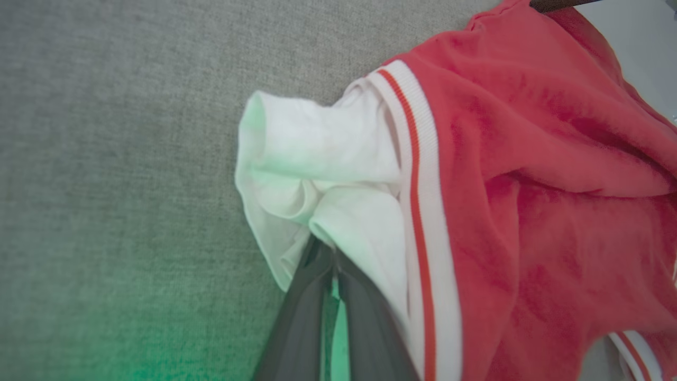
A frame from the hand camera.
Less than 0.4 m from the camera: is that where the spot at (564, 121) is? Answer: yep
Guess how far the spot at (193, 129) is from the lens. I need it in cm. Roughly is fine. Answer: 8 cm
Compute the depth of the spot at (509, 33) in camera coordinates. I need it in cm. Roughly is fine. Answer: 16 cm
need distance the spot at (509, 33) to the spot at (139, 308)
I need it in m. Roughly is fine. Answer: 0.23 m
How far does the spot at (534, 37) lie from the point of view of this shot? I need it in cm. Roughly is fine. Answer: 17 cm
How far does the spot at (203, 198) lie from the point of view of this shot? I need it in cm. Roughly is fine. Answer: 8 cm
